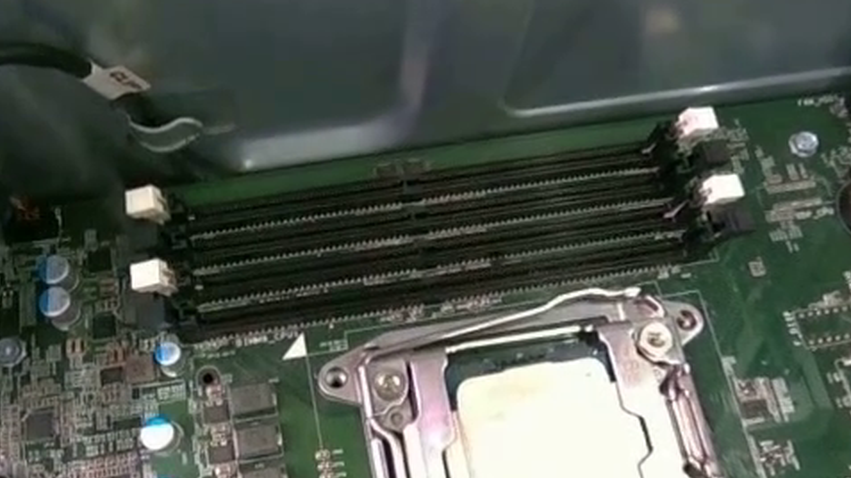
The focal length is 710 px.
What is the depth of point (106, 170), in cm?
19.0
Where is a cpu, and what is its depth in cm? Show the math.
Position in the image: (555, 453)
Opposite edges: (470, 470), (645, 436)
Size in pixels = sqrt((645 - 470)^2 + (470 - 436)^2) = 178 px
Real size: about 4.5 cm
Distance = focal length * real size / size in pixels = 710 * 4.5 / 178 = 17.9 cm
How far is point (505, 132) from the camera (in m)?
0.207
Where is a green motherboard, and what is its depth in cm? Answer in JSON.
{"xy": [24, 427], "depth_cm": 17.8}
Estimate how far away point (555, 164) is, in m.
0.200
